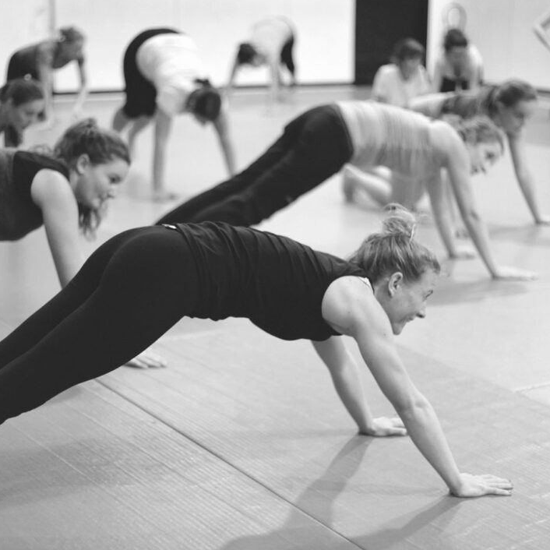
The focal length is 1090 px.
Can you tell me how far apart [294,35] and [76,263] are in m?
7.91

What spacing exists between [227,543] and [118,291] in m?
0.62

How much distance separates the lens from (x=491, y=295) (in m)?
4.60

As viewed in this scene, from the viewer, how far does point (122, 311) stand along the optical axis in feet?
8.21

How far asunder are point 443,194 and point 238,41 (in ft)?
23.7

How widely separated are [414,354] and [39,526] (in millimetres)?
1695

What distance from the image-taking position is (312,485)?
110 inches

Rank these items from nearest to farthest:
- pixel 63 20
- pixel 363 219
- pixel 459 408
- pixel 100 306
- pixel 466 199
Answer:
pixel 100 306
pixel 459 408
pixel 466 199
pixel 363 219
pixel 63 20

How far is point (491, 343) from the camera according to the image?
3986mm

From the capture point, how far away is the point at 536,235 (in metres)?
5.71

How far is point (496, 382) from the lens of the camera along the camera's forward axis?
356cm

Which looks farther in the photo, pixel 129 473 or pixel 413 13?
pixel 413 13

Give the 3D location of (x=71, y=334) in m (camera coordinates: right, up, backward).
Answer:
(-0.46, -0.14, -2.49)

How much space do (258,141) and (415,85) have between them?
4.64 feet

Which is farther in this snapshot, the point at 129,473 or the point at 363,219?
the point at 363,219

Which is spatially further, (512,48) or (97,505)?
(512,48)

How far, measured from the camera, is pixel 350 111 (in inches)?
183

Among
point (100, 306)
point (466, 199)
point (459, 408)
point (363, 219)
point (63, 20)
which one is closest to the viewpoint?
point (100, 306)

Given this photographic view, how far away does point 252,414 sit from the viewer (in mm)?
3262

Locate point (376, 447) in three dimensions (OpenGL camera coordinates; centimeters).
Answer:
(28, -48, -302)

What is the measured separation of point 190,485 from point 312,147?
2098mm

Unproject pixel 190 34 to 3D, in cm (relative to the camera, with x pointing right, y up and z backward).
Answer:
(-89, 254, -1156)

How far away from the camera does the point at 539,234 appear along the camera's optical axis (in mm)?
5743
